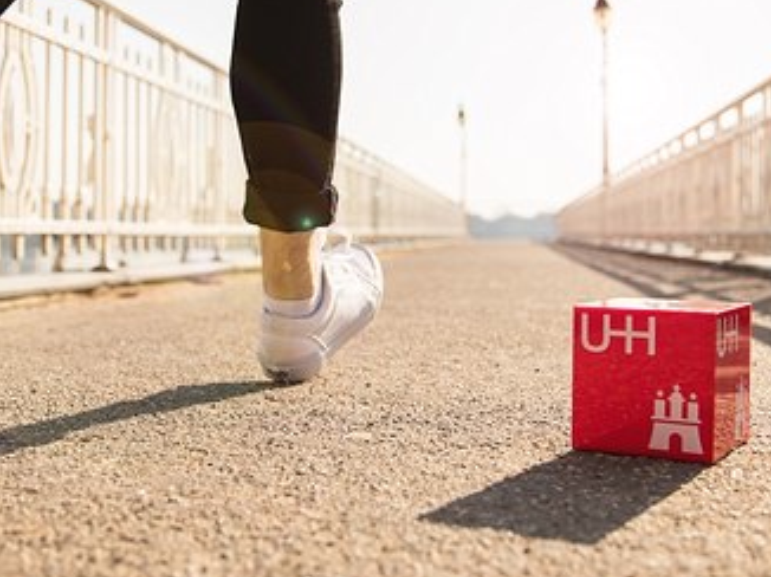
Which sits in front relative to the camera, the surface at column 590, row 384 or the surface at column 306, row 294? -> I'd say the surface at column 590, row 384.
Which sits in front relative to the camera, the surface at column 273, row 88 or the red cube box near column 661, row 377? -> I'd say the red cube box near column 661, row 377.
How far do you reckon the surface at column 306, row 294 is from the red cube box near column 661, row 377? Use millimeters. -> I get 424 millimeters.
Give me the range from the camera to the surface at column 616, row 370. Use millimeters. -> About 1025 millimeters.
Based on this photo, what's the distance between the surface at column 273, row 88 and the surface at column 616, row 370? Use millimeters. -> Roughly 411 millimeters.
